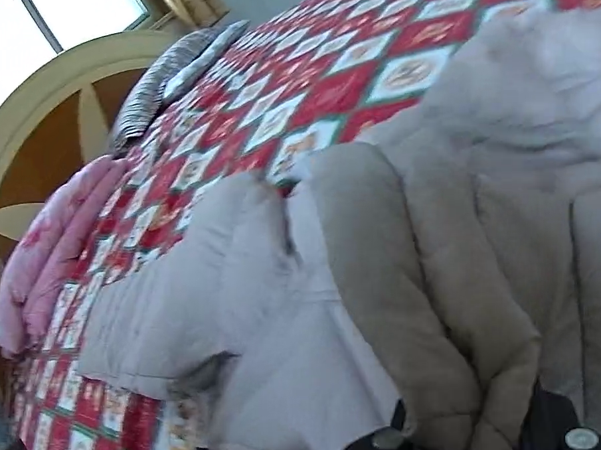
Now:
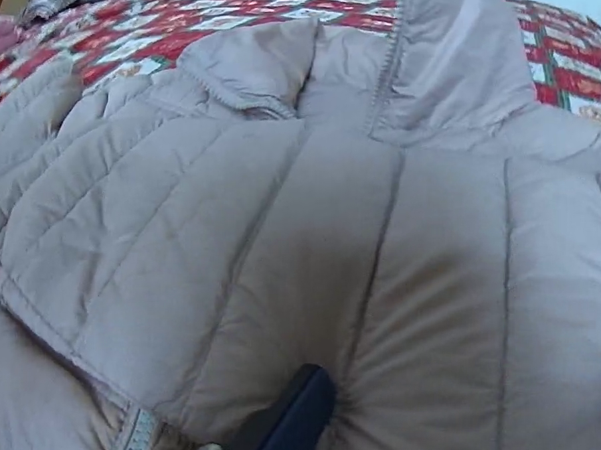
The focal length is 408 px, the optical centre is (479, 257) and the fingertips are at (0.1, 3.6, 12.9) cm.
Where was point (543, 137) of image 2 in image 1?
out of view
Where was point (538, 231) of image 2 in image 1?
out of view
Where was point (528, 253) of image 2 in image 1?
out of view
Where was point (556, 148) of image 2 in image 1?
out of view
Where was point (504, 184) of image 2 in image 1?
out of view
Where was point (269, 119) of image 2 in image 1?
[584, 154]
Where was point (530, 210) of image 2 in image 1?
out of view
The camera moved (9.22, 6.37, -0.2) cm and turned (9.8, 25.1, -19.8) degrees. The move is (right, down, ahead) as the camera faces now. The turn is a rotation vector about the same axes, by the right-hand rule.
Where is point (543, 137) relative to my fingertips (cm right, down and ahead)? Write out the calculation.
In image 1: out of view, so can't triangulate
Depth ≈ 23.2 cm
Right of the camera ≈ 3.8 cm
Down from the camera ≈ -7.1 cm
From the fingertips = (right, down, depth) − fingertips = (3.8, -7.1, 23.2) − (0.1, 3.6, 12.9) = (3.7, -10.7, 10.3) cm
Between the fingers? no
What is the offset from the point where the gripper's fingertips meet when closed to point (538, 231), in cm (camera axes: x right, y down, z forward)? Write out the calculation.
In image 1: out of view, so can't triangulate
Depth ≈ 15.0 cm
Right of the camera = (x − centre x) × depth / focal length = (538 − 479) × 15.0 / 408 = 2.2 cm
Down from the camera = (y − centre y) × depth / focal length = (231 − 257) × 15.0 / 408 = -1.0 cm
From the fingertips = (right, down, depth) − fingertips = (2.2, -1.0, 15.0) − (0.1, 3.6, 12.9) = (2.1, -4.6, 2.1) cm
Between the fingers? no
